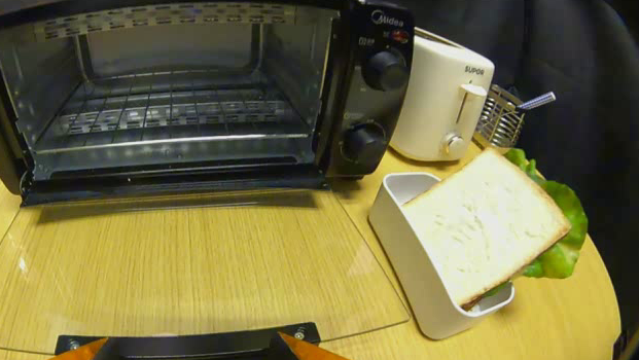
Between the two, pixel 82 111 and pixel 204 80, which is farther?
pixel 204 80

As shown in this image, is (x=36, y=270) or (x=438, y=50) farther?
(x=438, y=50)

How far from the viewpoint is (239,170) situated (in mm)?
263

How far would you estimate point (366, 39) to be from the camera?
21.7 centimetres

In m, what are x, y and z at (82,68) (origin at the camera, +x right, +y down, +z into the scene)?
(-0.281, -0.174, 0.315)

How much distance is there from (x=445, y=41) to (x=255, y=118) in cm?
28.6

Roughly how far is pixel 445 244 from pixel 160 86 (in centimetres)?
36.2

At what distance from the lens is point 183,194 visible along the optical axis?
0.857ft

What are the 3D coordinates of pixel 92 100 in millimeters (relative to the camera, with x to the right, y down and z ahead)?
(-242, -110, 292)

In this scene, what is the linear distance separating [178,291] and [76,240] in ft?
0.326

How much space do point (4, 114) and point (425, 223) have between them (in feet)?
1.067

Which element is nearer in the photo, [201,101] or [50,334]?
[50,334]

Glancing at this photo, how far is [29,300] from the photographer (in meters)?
0.142

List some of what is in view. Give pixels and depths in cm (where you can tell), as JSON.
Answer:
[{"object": "dark handle", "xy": [185, 346], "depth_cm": 13.0}, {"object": "black electric oven", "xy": [180, 85], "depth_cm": 37.2}, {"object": "white toaster", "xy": [442, 101], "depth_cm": 33.4}, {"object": "white container", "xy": [419, 260], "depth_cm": 21.7}, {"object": "wire basket", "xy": [500, 121]}]

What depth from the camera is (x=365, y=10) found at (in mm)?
203

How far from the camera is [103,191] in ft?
0.709

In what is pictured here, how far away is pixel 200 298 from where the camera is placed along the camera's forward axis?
19.0cm

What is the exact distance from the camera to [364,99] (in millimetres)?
248
